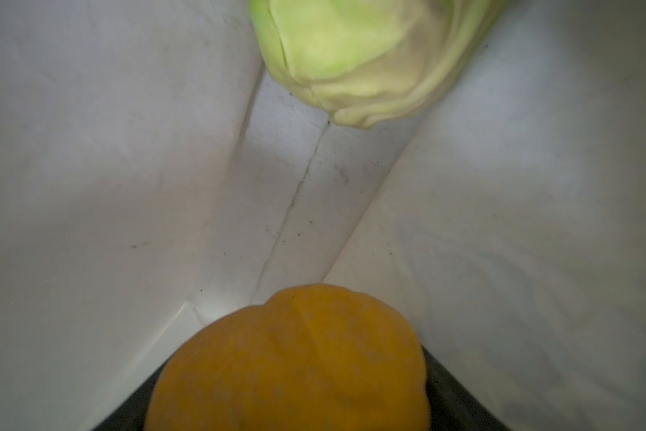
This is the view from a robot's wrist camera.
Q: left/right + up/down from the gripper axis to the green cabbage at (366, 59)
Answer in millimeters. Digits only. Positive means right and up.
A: 18, 93
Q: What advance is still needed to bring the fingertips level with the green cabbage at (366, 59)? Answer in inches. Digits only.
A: 0.4
